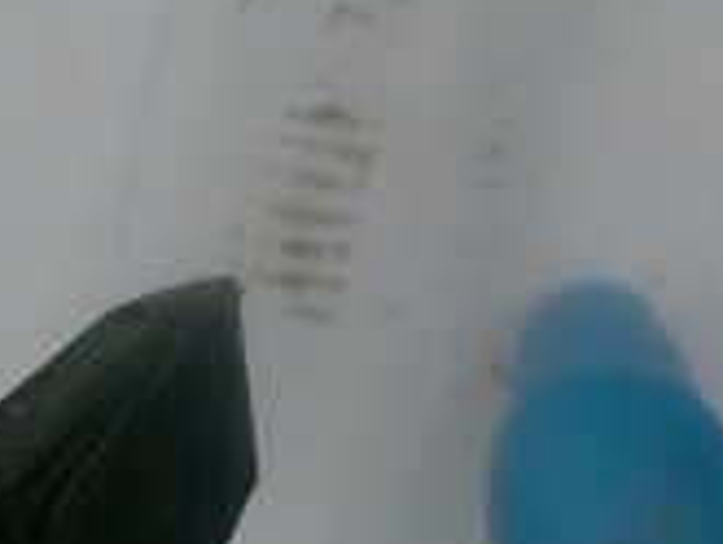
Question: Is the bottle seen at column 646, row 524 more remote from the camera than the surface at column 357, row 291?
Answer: no

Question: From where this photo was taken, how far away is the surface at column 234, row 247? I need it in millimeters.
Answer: approximately 334 mm

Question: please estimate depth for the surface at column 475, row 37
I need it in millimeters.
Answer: approximately 311 mm

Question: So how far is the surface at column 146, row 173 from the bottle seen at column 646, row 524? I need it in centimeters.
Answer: approximately 23.1 cm

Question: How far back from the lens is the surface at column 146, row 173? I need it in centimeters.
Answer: approximately 33.7 cm

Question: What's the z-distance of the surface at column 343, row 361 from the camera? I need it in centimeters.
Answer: approximately 33.0 cm

